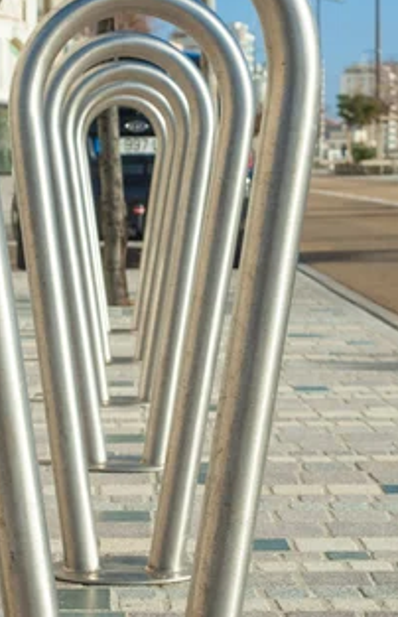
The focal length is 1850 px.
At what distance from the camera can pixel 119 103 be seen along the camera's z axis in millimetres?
9869

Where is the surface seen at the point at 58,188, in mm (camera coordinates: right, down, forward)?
(-463, -395, 6074)

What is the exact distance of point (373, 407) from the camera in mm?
8556

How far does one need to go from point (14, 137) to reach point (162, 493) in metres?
1.11

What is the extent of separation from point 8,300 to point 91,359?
4.08 meters

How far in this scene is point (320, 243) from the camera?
23.8 meters

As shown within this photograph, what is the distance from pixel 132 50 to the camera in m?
6.72

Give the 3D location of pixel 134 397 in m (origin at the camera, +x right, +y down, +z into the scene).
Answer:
(-0.31, 0.42, 8.84)

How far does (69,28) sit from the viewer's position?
4.77 m

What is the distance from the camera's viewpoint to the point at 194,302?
4.20m

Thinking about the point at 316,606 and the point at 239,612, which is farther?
the point at 316,606

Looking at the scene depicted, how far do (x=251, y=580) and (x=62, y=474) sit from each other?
23.4 inches

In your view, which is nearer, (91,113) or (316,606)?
(316,606)

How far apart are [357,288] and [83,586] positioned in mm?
11363

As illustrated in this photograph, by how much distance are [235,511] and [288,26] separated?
840 mm

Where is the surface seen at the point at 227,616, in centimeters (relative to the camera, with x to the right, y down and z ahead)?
(5, 54, 325)

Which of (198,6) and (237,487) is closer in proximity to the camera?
(237,487)

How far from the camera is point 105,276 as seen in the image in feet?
44.8

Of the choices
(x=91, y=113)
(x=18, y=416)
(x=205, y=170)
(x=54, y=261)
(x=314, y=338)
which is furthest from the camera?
(x=314, y=338)

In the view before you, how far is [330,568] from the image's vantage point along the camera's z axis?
5.16 metres

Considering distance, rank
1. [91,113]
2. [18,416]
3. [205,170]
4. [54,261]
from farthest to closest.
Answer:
[91,113] > [205,170] > [54,261] > [18,416]

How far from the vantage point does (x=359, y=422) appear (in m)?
8.02

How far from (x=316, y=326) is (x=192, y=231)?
20.0ft
